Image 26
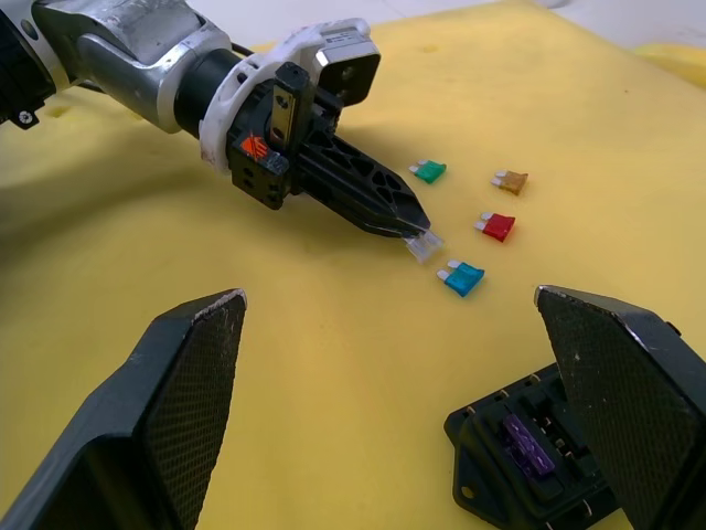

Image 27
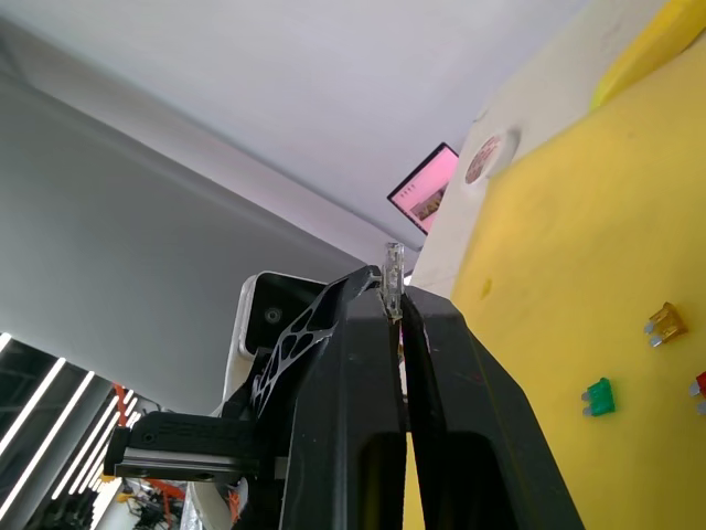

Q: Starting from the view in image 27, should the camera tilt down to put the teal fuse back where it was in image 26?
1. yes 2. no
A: 1. yes
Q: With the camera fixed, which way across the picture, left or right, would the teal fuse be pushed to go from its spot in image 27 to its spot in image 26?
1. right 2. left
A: 2. left
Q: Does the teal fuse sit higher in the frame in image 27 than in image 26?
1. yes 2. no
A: 2. no
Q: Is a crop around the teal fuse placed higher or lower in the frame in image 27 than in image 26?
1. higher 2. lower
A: 2. lower
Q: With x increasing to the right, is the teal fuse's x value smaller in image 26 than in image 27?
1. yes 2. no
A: 1. yes
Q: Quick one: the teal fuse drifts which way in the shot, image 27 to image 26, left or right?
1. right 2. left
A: 2. left
